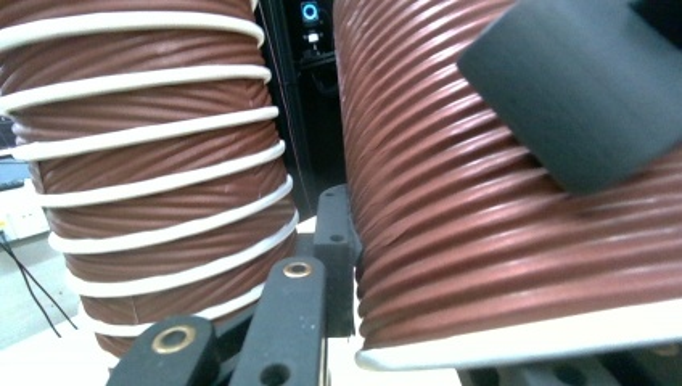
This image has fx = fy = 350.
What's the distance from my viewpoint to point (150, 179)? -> 107 mm
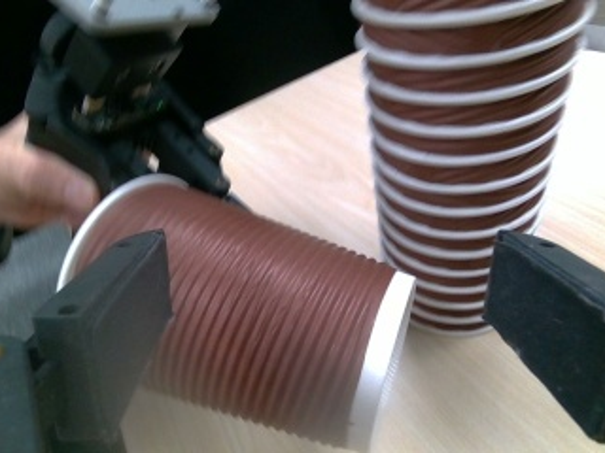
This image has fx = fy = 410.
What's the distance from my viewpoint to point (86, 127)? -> 185 mm
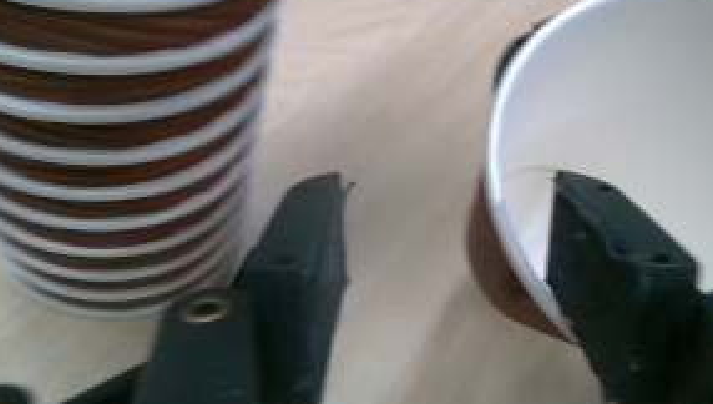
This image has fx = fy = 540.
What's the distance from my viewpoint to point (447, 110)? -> 310 mm
